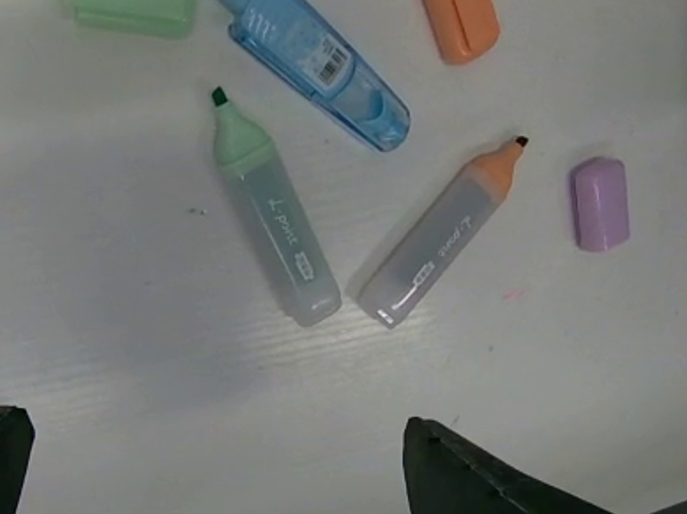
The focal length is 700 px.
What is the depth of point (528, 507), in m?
0.092
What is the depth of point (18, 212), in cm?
25.4
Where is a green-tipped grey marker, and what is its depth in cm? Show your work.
Pixel: (272, 212)
Edge pixels: (215, 88), (319, 320)
Size in pixels = sqrt((319 - 215)^2 + (320 - 88)^2) = 254 px
Actual size: about 10.4 cm
Depth = focal length * actual size / size in pixels = 700 * 10.4 / 254 = 28.7 cm
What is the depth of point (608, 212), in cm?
32.3
